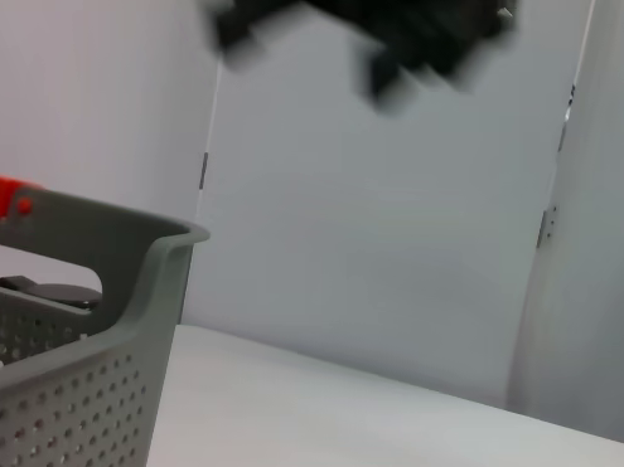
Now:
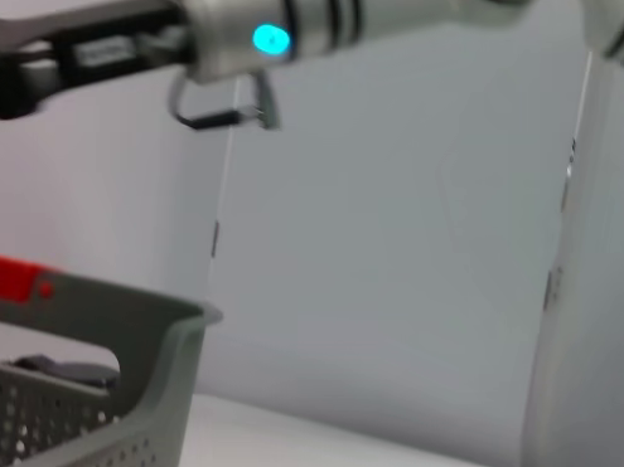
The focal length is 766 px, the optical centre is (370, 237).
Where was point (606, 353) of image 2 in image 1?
[597, 293]
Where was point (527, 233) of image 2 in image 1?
[522, 170]
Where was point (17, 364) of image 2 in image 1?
out of view
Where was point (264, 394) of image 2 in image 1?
[251, 327]
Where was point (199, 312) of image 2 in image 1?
[185, 231]
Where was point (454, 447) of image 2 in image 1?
[441, 383]
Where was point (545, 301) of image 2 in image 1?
[537, 240]
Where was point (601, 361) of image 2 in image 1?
[591, 302]
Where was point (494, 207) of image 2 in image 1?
[490, 143]
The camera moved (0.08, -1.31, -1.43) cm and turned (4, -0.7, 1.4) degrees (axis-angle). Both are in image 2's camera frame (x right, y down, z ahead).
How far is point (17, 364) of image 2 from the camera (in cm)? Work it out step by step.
Match in image 1: out of view, so can't triangulate
Estimated depth ≈ 50.2 cm
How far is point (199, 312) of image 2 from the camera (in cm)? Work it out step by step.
Match in image 1: (185, 231)
Lens distortion: small
Corrected for the turn = (185, 231) rotated by (-4, 0.7, -1.4) degrees = (195, 289)
Parallax in y = 289 - 312 = -23 px
Pixels from centre = 289 - 237 = 52 px
Depth = (focal length * move down - pixels from centre * move ahead) / parallax = (766 * (-1.31) - 52 * (-1.43)) / (-23) = (-1003.46 - (-74.36)) / (-23) = -929.1 / (-23) = 40.4 cm
